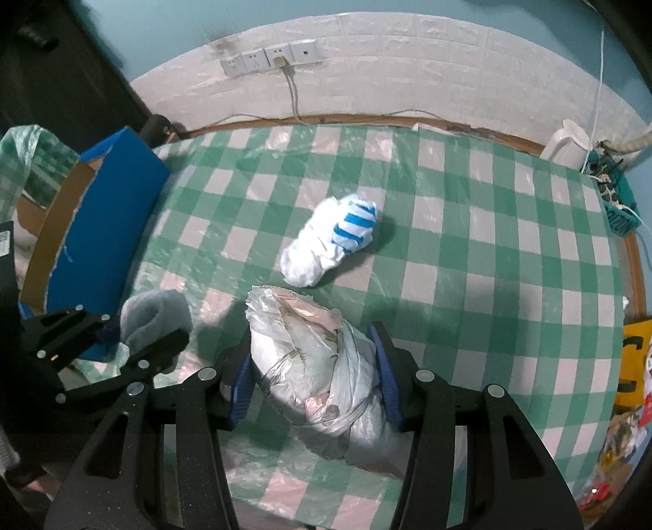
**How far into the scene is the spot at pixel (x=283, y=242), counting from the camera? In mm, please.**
about 245 mm

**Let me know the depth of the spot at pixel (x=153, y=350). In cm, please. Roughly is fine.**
about 13 cm

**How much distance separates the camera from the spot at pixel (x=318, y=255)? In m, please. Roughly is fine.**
about 0.20 m

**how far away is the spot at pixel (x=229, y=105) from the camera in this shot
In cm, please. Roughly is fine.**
about 80 cm

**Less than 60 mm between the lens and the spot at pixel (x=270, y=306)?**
no

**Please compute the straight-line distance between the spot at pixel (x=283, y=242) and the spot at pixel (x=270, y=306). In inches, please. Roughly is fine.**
about 6 in

